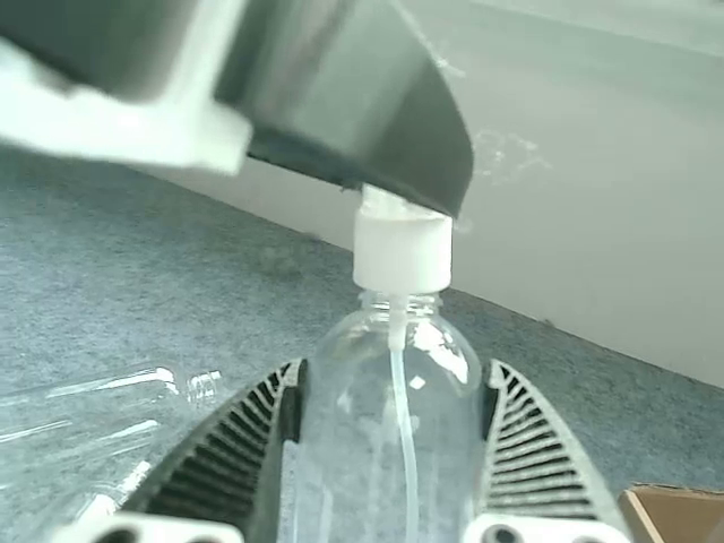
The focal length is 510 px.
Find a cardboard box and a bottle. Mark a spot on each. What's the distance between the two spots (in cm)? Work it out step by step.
Cardboard box: pixel (662, 514), depth ≈ 25.8 cm
Bottle: pixel (390, 446), depth ≈ 11.2 cm
Offset across the image ≈ 16.5 cm
Depth offset = 25.8 − 11.2 = 14.6 cm
Total distance = √(offset across the image² + depth offset²) = √(16.5² + 14.6²) = 22.0 cm
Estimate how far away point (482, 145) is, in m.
0.43
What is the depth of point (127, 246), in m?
0.44
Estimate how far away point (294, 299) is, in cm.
41.7
